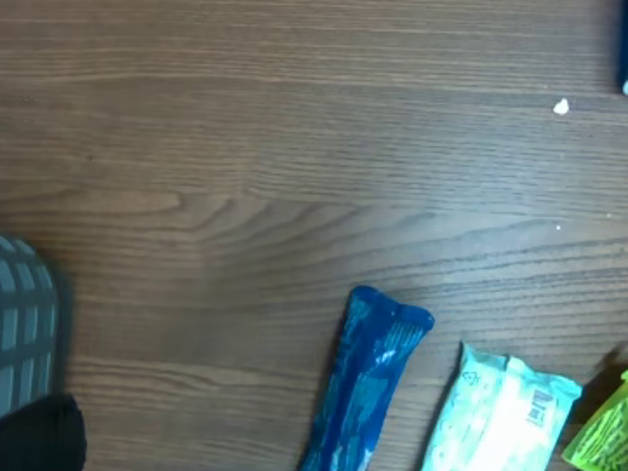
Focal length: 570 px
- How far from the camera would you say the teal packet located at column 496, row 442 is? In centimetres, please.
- About 36.2 cm
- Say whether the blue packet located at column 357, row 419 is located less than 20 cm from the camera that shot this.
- No
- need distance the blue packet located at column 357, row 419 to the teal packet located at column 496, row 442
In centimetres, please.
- About 9.3 cm
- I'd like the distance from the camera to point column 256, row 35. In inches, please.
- About 16.9 in
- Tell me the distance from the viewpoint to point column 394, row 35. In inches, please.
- About 16.4 in
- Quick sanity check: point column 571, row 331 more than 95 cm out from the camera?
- No
